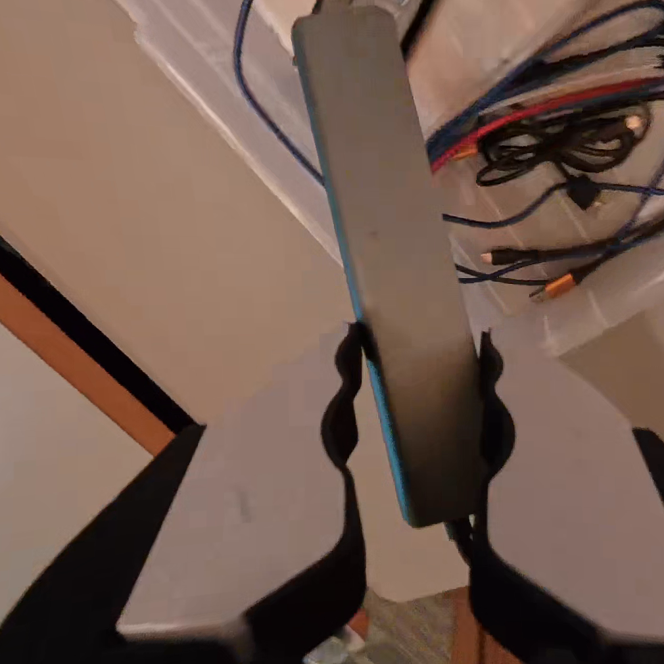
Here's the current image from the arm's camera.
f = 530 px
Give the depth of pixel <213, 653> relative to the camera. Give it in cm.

6.1 cm, roughly.

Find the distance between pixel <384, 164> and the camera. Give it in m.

It's roughly 0.142 m from the lens.

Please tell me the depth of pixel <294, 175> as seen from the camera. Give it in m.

I'd estimate 0.268 m.

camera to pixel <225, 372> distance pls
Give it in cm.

Pixel <225, 372> sits about 46.1 cm away.

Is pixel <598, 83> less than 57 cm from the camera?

Yes

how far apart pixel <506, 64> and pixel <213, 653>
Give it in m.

About 0.309 m, straight-line.

